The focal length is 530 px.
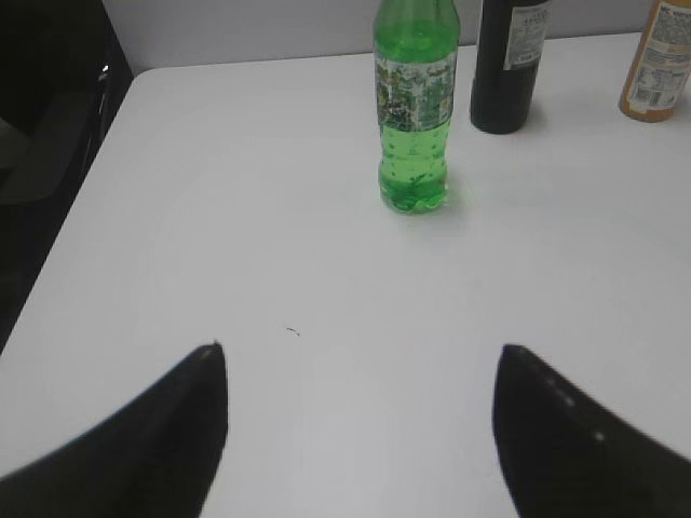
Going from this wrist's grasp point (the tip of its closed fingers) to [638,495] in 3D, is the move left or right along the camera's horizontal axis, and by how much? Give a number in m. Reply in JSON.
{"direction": "right", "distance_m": 0.034}

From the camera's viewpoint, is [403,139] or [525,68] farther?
[525,68]

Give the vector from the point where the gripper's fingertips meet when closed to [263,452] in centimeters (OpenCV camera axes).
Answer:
(-5.7, 10.4, 22.7)

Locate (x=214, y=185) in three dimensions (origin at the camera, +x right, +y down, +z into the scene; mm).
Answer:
(-133, -59, 526)

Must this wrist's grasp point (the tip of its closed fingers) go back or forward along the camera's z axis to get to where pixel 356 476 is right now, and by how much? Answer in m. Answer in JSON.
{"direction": "forward", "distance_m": 0.215}

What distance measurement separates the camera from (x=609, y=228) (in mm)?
460

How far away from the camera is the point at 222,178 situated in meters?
0.533

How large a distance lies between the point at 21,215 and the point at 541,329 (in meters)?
0.560

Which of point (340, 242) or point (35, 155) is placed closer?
point (340, 242)

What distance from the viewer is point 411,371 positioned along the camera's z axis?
1.250 feet

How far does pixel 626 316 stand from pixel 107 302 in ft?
1.328

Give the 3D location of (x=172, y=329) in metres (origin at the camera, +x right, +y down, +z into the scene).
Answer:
(-0.137, 0.066, 0.414)

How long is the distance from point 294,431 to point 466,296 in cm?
16.8

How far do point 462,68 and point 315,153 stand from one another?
227mm

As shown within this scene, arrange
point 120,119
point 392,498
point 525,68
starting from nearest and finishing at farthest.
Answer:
1. point 392,498
2. point 525,68
3. point 120,119

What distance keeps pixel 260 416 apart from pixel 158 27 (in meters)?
0.500

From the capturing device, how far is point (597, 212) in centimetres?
47.4

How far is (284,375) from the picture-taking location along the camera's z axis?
0.384 m

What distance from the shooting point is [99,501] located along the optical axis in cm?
6.4

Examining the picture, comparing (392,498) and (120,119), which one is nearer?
(392,498)

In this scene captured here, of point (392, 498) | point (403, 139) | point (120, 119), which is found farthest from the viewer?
point (120, 119)

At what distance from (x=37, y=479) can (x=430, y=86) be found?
353mm

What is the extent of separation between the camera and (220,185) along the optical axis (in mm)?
527

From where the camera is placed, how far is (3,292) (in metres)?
0.530

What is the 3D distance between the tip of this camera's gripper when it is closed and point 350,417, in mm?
255

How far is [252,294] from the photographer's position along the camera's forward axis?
0.435 metres

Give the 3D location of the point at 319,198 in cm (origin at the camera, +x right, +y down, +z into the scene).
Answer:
(-2.8, -4.5, 50.9)
